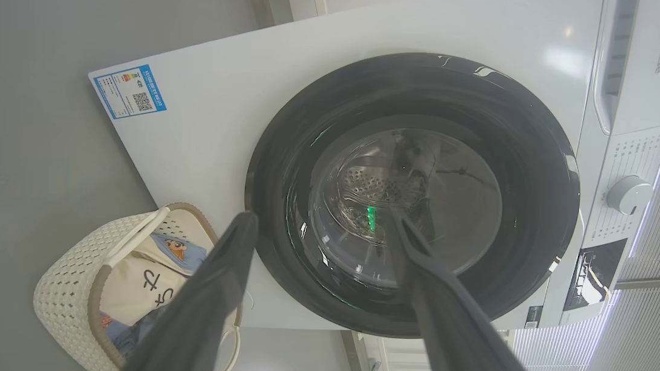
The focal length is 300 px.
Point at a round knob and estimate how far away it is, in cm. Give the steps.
Pixel: (626, 195)
Endpoints: (620, 212), (638, 176)
Size in pixels = √((638 - 620)² + (212 - 176)²) = 40 px
Actual size ≈ 5.7 cm
Depth = focal length × actual size / size in pixels = 300 × 5.7 / 40 = 42.8 cm
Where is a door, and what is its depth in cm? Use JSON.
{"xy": [414, 85], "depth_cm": 35.8}
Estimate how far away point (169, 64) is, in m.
0.410
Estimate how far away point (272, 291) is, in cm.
57.6
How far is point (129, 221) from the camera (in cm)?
43.5
